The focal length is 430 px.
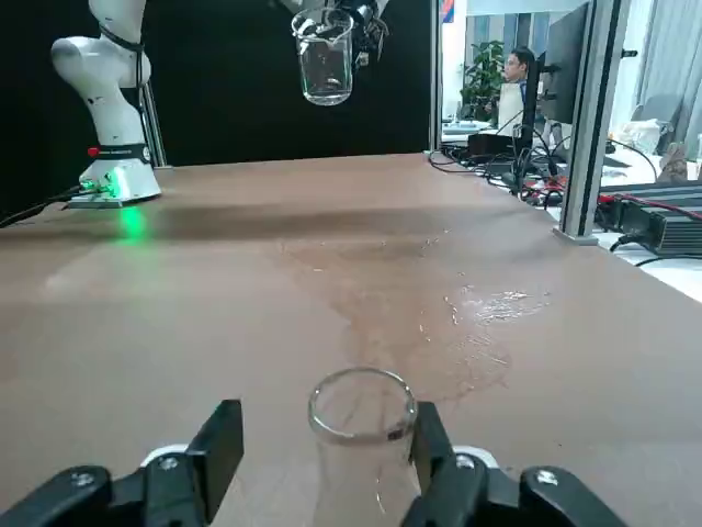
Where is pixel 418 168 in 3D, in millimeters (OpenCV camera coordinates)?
(225, -330, 1450)

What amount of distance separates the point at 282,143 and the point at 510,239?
4.231 ft

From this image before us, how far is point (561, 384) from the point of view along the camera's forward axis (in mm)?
359

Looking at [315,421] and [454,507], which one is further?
[315,421]

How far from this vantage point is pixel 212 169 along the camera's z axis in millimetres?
1636

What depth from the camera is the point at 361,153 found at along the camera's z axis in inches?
71.49

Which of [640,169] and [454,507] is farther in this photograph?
[640,169]

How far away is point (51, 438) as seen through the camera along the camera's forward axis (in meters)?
0.328

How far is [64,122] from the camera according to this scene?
1183 mm

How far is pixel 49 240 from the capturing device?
0.832 metres

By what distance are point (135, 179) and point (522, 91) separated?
152.5cm

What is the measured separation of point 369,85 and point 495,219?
3.640 feet

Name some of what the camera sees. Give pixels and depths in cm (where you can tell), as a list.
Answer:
- puddle [485,307]: 49.6 cm
- person [514,68]

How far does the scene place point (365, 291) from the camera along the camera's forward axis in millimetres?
553

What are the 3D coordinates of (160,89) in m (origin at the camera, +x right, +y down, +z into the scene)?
(-0.763, -0.699, 1.677)

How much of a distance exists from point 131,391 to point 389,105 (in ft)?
5.306

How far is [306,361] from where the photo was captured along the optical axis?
1.342ft

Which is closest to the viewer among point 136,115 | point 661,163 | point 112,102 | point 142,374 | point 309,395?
point 309,395
